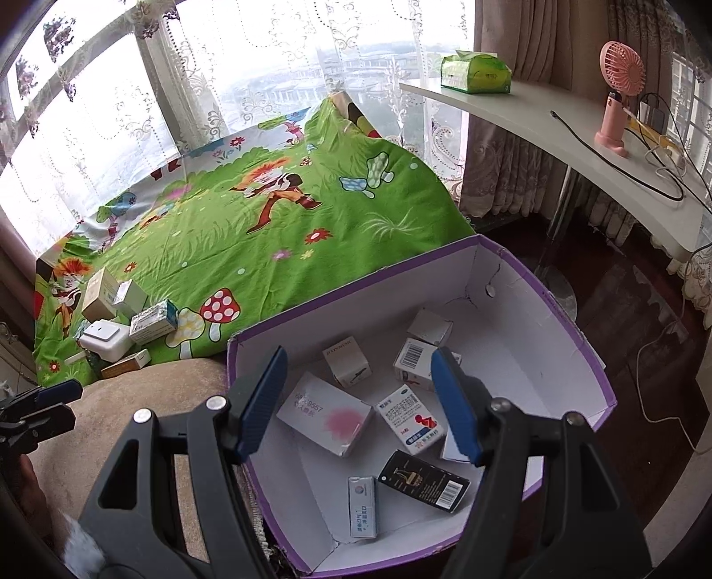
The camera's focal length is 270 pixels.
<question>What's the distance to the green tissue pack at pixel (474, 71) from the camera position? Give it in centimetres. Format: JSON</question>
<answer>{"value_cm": 38.5}</answer>
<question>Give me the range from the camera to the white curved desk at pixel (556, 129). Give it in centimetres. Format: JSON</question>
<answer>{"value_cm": 29.2}</answer>
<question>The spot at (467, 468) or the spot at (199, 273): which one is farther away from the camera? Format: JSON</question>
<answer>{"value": "spot at (199, 273)"}</answer>
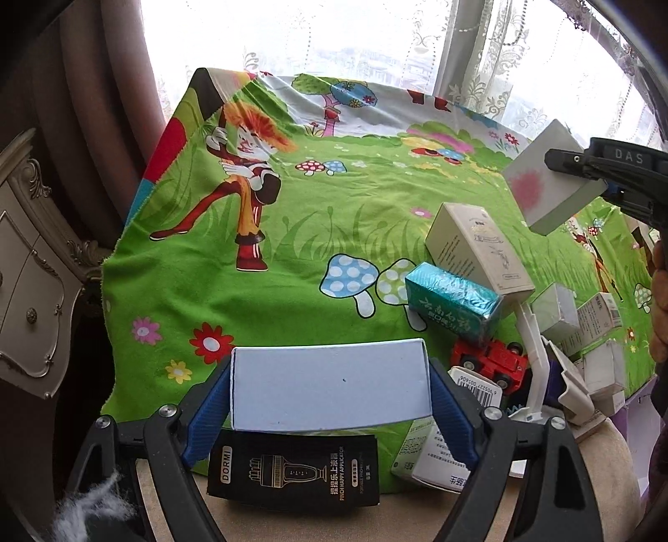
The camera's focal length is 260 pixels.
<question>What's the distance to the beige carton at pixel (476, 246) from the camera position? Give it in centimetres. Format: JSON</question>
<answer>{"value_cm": 16.8}</answer>
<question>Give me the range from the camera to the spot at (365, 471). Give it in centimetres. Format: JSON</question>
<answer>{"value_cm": 9.9}</answer>
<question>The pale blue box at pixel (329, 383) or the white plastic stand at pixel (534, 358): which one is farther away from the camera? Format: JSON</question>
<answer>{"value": "white plastic stand"}</answer>
